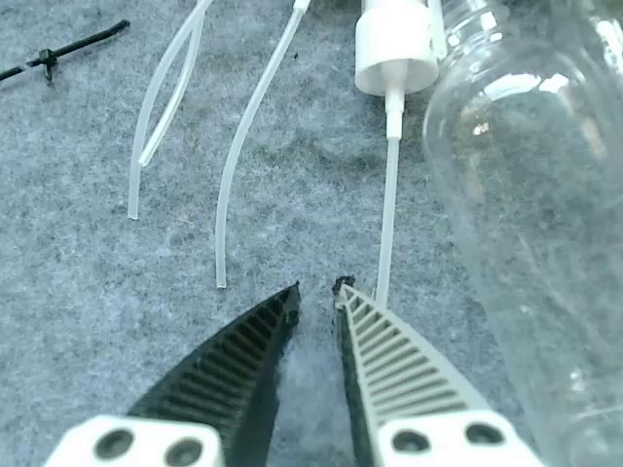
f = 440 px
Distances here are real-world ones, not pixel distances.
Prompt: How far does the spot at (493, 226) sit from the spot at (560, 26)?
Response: 6.0 cm.

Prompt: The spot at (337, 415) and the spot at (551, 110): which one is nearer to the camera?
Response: The spot at (551, 110).

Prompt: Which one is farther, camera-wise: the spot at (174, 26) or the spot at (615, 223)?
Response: The spot at (174, 26).

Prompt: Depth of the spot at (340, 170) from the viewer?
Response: 13.7 cm.

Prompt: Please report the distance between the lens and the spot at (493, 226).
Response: 12.6 cm.

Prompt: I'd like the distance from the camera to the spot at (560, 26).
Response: 12.5 cm.

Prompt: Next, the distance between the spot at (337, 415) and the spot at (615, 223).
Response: 9.6 cm.

